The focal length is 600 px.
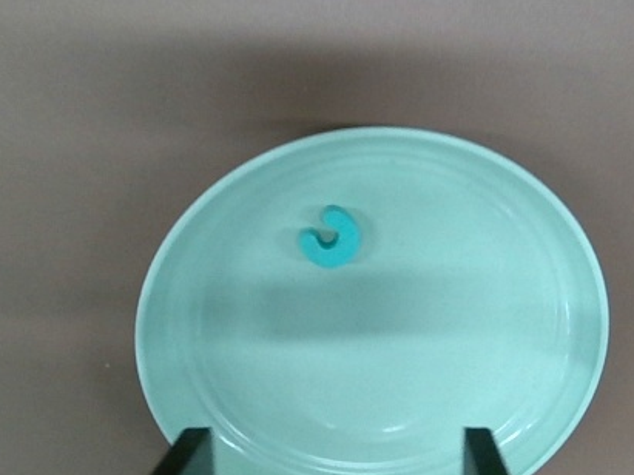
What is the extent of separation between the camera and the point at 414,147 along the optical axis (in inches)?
8.85

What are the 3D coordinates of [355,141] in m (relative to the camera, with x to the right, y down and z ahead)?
(0.015, -0.036, 0.223)

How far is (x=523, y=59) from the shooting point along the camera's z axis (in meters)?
0.23

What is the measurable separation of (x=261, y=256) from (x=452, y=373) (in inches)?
4.16

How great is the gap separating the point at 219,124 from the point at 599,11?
6.12 inches

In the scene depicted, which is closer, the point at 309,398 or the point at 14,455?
the point at 309,398

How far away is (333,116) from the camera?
23.9cm

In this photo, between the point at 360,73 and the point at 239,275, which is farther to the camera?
the point at 239,275

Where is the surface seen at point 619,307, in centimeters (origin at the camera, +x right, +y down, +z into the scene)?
(14.3, 3.3, 27.0)

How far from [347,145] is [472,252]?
7.4cm

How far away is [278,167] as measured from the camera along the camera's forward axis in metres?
0.23

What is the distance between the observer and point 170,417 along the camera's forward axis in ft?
0.87

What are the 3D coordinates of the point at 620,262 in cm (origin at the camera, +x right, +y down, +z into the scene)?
(13.9, 1.2, 26.1)

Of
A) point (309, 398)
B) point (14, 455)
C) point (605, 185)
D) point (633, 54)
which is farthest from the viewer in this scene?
point (14, 455)

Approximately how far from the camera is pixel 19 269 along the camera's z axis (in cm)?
26.8

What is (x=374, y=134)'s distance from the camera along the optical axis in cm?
21.8

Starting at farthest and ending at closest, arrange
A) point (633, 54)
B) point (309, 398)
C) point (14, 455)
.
point (14, 455), point (309, 398), point (633, 54)

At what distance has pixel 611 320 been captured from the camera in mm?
272

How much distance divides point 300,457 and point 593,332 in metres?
0.15

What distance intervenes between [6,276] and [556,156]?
9.45 inches

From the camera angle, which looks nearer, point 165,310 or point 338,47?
point 338,47

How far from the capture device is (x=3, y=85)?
9.38 inches

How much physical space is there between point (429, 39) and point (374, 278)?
102 millimetres
